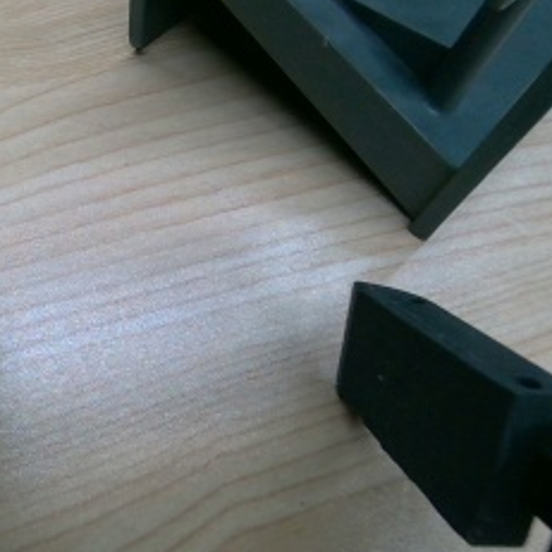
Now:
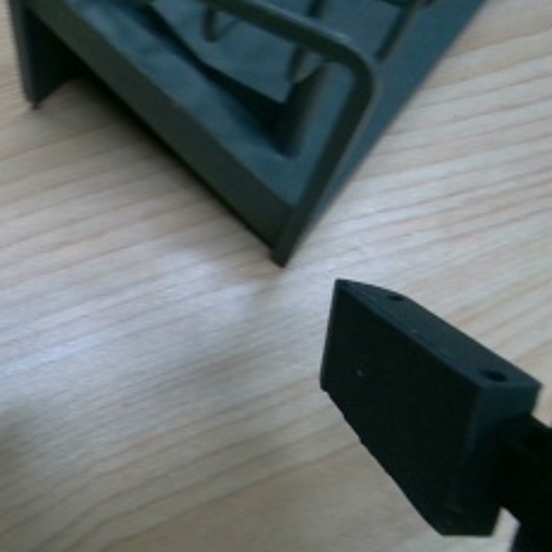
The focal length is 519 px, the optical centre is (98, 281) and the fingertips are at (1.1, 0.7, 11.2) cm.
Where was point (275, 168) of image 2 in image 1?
[431, 123]
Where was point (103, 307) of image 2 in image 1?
[220, 269]
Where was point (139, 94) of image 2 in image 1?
[279, 32]
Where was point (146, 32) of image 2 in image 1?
out of view
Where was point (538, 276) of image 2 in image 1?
out of view
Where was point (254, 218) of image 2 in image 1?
[395, 182]
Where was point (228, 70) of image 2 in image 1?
[383, 9]
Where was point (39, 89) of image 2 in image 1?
[146, 33]
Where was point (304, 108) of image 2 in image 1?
[474, 57]
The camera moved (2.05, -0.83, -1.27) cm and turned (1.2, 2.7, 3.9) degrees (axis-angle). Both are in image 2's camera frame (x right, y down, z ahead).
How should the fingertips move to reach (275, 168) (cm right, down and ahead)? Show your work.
In image 1: (431, 123)
Lens distortion: small
With the camera's turn undone = (431, 123) rotated by (-1.2, -2.7, -3.9) degrees = (385, 118)
Shift in x = 385 - 275 = 110 px
Pixels from centre = 385 - 98 = 287 px
Depth = (focal length * move right - pixels from centre * move ahead) / shift = (519 * 2.05 - 287 * (-1.27)) / 110 = (1063.95 - (-364.49)) / 110 = 1428.44 / 110 = 13.0 cm
Right of the camera = (x - centre x) * depth / focal length = (275 - 98) * 13.0 / 519 = 4.4 cm
Down from the camera = (y - centre y) * depth / focal length = (168 - 281) * 13.0 / 519 = -2.8 cm
From the fingertips = (right, down, depth) - fingertips = (4.4, -2.8, 13.0) - (1.1, 0.7, 11.2) = (3.3, -3.5, 1.8) cm
Between the fingers? no
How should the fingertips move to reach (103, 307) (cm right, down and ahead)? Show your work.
In image 1: (220, 269)
Lens distortion: small
With the camera's turn undone = (220, 269) rotated by (-1.2, -2.7, -3.9) degrees = (194, 273)
Shift in x = 194 - 103 = 91 px
Pixels from centre = 194 - 98 = 96 px
Depth = (focal length * move right - pixels from centre * move ahead) / shift = (519 * 2.05 - 96 * (-1.27)) / 91 = (1063.95 - (-121.92)) / 91 = 1185.87 / 91 = 13.0 cm
Right of the camera = (x - centre x) * depth / focal length = (103 - 98) * 13.0 / 519 = 0.1 cm
Down from the camera = (y - centre y) * depth / focal length = (307 - 281) * 13.0 / 519 = 0.7 cm
From the fingertips = (right, down, depth) - fingertips = (0.1, 0.7, 13.0) - (1.1, 0.7, 11.2) = (-1.0, 0.0, 1.8) cm
Between the fingers? no
